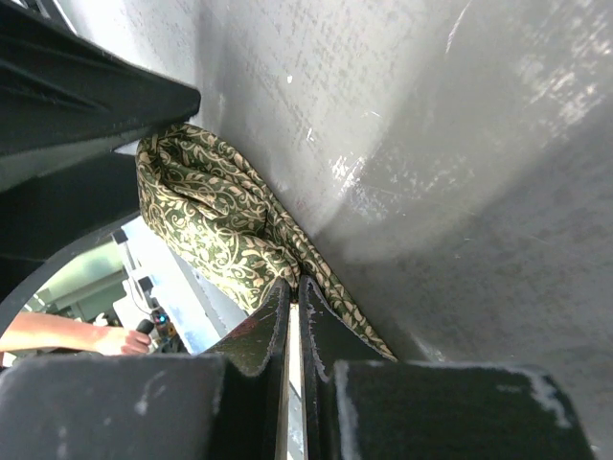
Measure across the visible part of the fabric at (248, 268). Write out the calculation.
Real span ≈ 4.1 cm
Endpoints: (224, 293), (295, 222)
Span in the image = sqrt((295 - 224)^2 + (293 - 222)^2) = 100 px
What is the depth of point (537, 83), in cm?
5.7
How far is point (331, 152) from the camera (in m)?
0.106
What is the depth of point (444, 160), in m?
0.076
